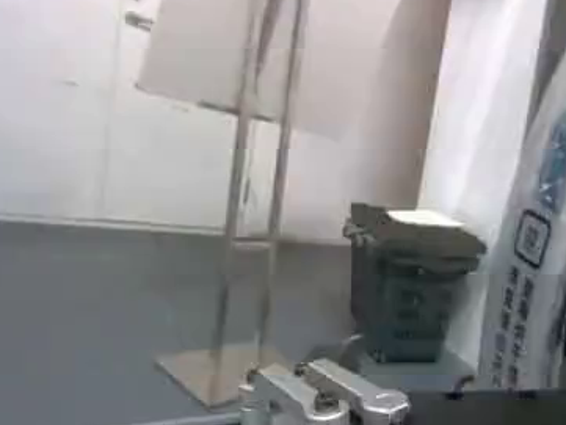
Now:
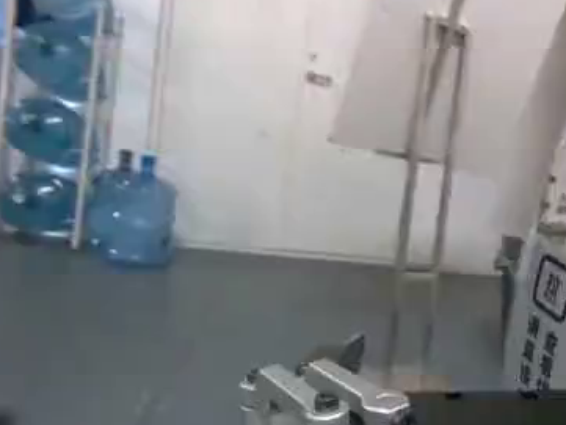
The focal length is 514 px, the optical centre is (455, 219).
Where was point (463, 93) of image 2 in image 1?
[301, 45]
